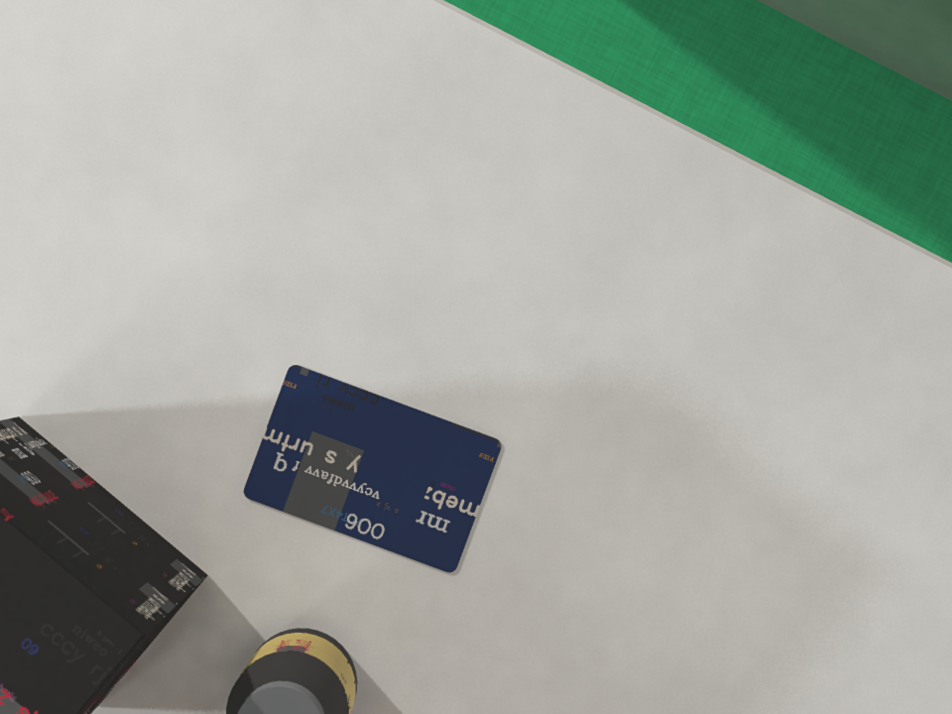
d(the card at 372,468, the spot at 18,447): 5 inches.
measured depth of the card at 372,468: 36 inches.
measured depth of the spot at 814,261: 36 inches.
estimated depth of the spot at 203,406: 36 inches.
